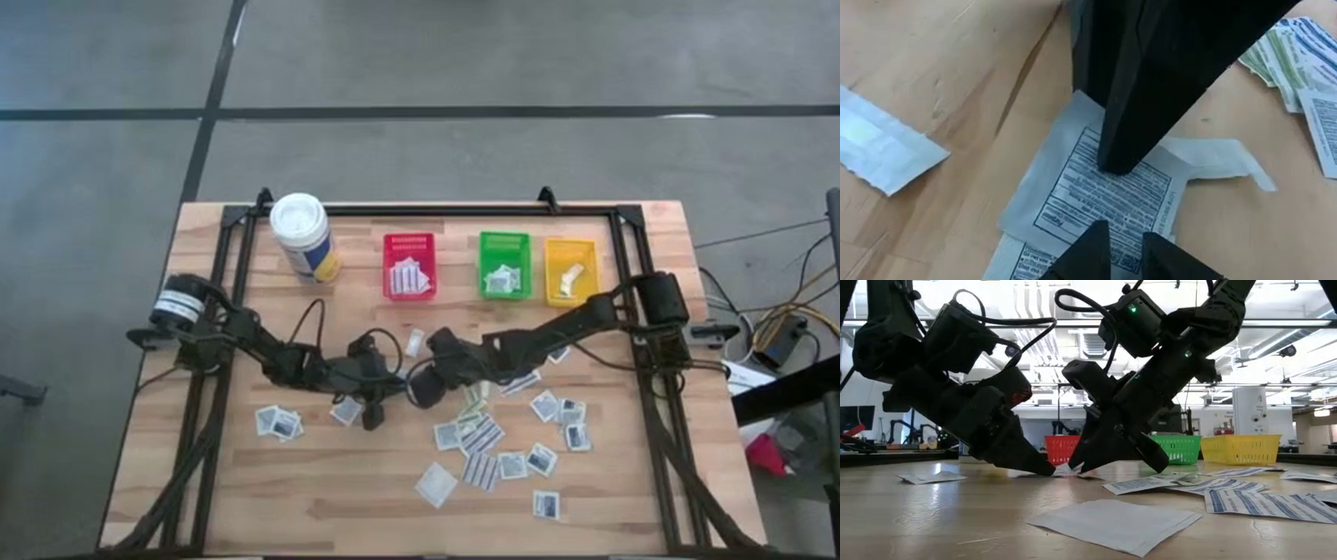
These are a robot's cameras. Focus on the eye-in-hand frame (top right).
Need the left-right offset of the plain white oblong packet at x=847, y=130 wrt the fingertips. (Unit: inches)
Roughly 3.5in left.
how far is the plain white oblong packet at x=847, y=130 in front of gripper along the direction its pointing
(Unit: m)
Around 0.020m forward.
